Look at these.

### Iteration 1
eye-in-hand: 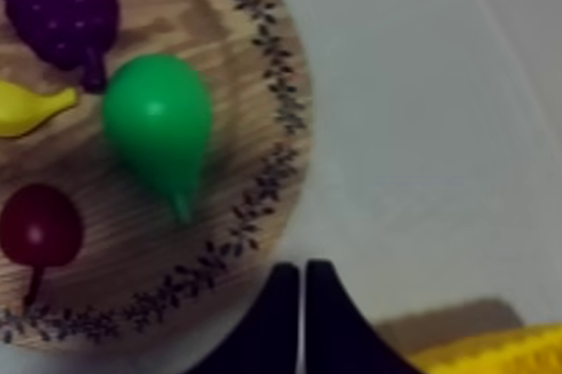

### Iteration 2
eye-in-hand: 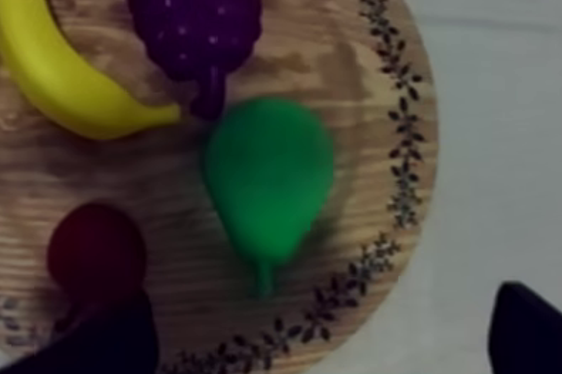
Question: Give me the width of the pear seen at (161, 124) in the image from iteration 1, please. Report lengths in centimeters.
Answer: 6.8cm

